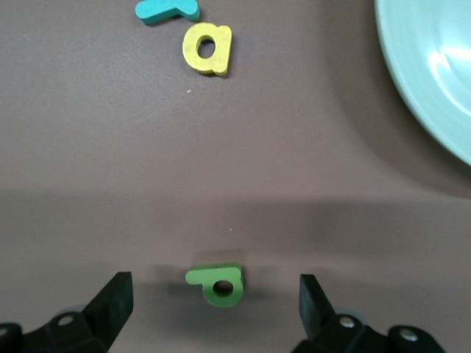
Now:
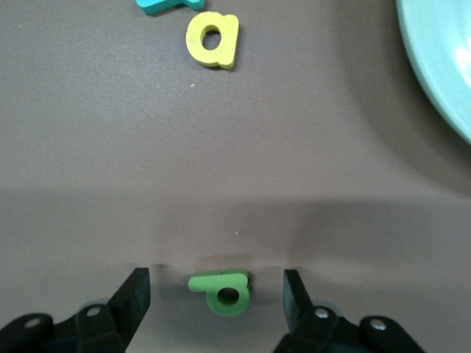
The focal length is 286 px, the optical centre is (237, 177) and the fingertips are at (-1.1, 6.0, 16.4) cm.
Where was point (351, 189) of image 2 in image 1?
[337, 188]
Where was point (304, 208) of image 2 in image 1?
[294, 206]
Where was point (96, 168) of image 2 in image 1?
[98, 169]
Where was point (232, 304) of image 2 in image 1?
[227, 296]
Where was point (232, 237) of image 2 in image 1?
[226, 233]
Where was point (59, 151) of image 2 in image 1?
[63, 152]
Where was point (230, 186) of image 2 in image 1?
[225, 185]
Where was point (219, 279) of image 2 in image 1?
[214, 272]
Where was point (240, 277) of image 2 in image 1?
[234, 270]
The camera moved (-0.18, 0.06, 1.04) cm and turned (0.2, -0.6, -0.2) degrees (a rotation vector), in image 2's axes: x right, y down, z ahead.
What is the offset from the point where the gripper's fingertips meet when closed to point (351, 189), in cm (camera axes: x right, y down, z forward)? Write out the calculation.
Match in image 1: (337, 188)
Lens distortion: small
With the camera's turn undone = (337, 188) rotated by (-0.2, 0.6, 0.2) degrees = (340, 189)
Disparity in x = 340 - 351 = -11 px
Pixels from centre = 340 - 237 = 103 px
Depth = (focal length * move right - pixels from centre * move ahead) / disparity = (286 * (-0.18) - 103 * 1.04) / (-11) = (-51.48 - 107.12) / (-11) = -158.6 / (-11) = 14.4 cm
Right of the camera = (x - centre x) * depth / focal length = (351 - 237) * 14.4 / 286 = 5.7 cm
Down from the camera = (y - centre y) * depth / focal length = (189 - 177) * 14.4 / 286 = 0.6 cm
From the fingertips = (right, down, depth) - fingertips = (5.7, 0.6, 14.4) - (-1.1, 6.0, 16.4) = (6.8, -5.4, -2.0) cm
Is that point where the fingertips would close? no
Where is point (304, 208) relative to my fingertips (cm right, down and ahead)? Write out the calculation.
Match in image 1: (294, 206)
Lens distortion: small
With the camera's turn undone = (294, 206) rotated by (-0.2, 0.6, 0.2) degrees = (297, 207)
Disparity in x = 297 - 304 = -7 px, too small to triangulate
Estimated depth ~ 15.2 cm
Right of the camera = (x - centre x) * depth / focal length = (304 - 237) * 15.2 / 286 = 3.6 cm
Down from the camera = (y - centre y) * depth / focal length = (208 - 177) * 15.2 / 286 = 1.6 cm
From the fingertips = (right, down, depth) - fingertips = (3.6, 1.6, 15.2) - (-1.1, 6.0, 16.4) = (4.7, -4.4, -1.2) cm
Is that point where the fingertips would close? no
